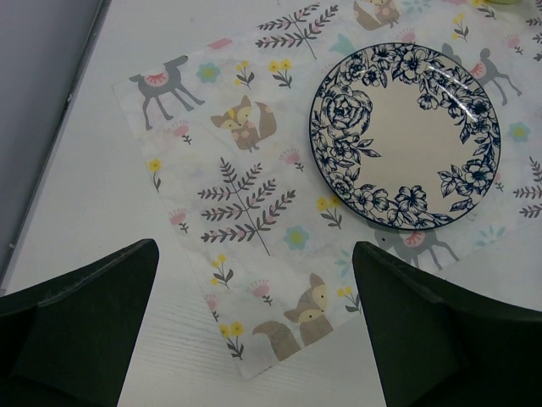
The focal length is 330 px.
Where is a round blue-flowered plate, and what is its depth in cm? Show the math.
Position in the image: (405, 131)
Endpoints: (310, 136), (500, 136)
Span in the image = 500 − 310 = 190 px
Physical span ≈ 21.3 cm
Distance from the camera = focal length × physical span ÷ span in the image = 330 × 21.3 ÷ 190 = 37.0 cm
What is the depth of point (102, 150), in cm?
36.1
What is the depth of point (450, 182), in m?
0.368
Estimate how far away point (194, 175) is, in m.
0.360
